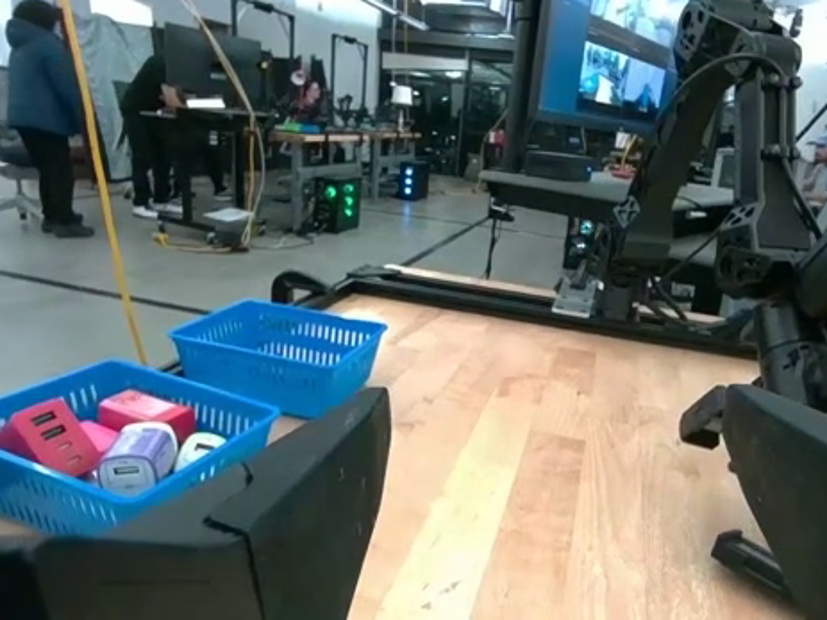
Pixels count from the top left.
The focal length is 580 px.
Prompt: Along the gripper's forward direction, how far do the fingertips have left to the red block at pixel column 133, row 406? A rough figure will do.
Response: 23 centimetres

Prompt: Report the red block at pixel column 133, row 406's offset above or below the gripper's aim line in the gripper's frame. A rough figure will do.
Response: down: 13 centimetres

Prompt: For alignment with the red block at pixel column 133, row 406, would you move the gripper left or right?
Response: left

